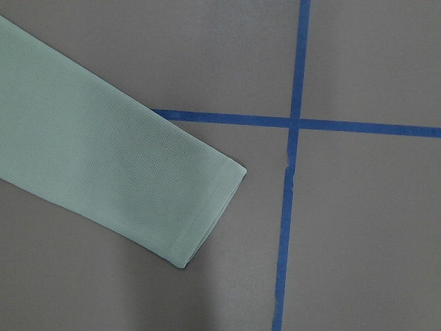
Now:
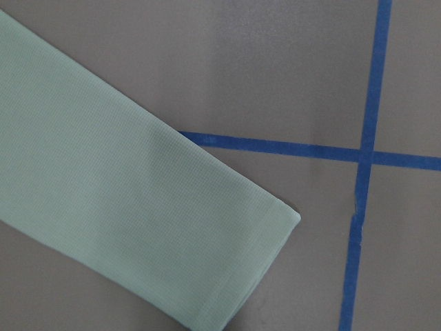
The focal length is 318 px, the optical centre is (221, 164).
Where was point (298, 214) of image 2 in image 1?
[245, 169]
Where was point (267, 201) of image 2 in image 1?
[221, 160]
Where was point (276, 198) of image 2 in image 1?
[228, 158]
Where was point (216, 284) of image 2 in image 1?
[185, 225]
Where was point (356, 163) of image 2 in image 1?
[287, 128]
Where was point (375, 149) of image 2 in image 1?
[301, 117]
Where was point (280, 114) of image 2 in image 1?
[229, 92]
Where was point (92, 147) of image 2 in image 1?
[84, 123]
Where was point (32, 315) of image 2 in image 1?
[42, 257]
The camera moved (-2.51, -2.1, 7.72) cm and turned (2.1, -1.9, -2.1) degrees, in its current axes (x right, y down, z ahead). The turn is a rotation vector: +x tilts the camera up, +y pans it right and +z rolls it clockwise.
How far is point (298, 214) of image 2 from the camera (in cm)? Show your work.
Match in image 1: (245, 169)
Lens distortion: small
With the camera's turn undone = (245, 169) rotated by (-2.1, 1.9, 2.1) degrees = (255, 182)
Shift in x = 255 - 298 = -43 px
Pixels from centre = 255 - 221 = 34 px
Depth = (focal length × move right - pixels from centre × move ahead) / shift = (318 × (-2.51) - 34 × 7.72) / (-43) = (-798.18 - 262.48) / (-43) = -1060.66 / (-43) = 24.7 cm
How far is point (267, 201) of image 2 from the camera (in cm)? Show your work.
Match in image 1: (221, 160)
Lens distortion: small
With the camera's turn undone = (221, 160) rotated by (-2.1, 1.9, 2.1) degrees = (231, 172)
Shift in x = 231 - 267 = -36 px
Pixels from centre = 231 - 221 = 10 px
Depth = (focal length × move right - pixels from centre × move ahead) / shift = (318 × (-2.51) - 10 × 7.72) / (-36) = (-798.18 - 77.2) / (-36) = -875.38 / (-36) = 24.3 cm
